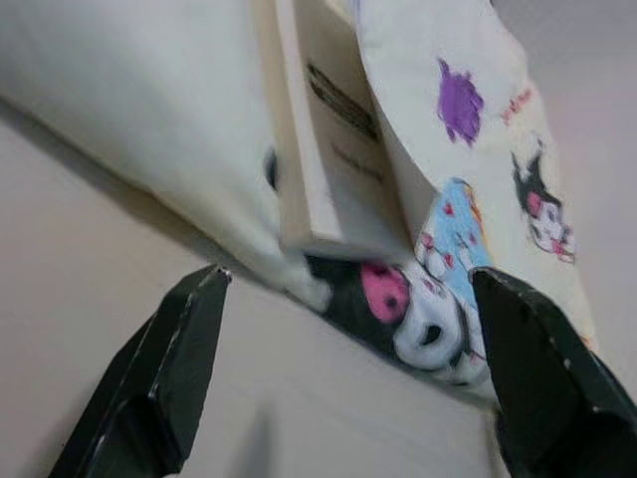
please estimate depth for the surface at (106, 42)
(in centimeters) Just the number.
13.2
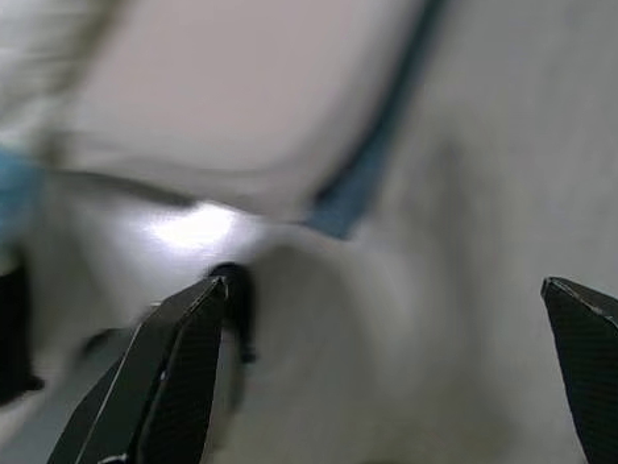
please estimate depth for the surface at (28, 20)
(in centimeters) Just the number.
23.1
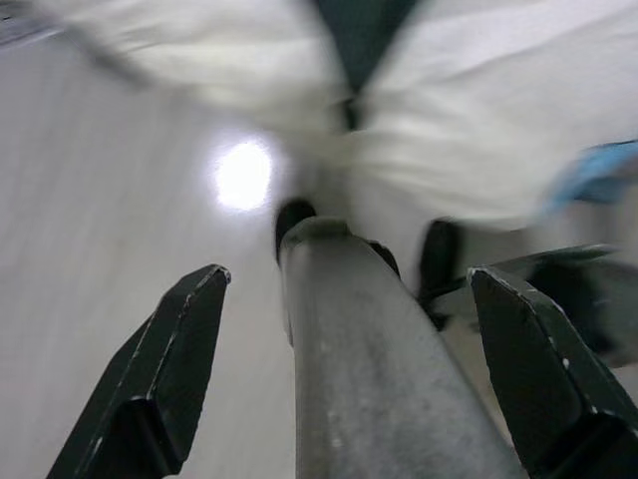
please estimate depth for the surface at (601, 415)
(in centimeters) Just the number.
6.4
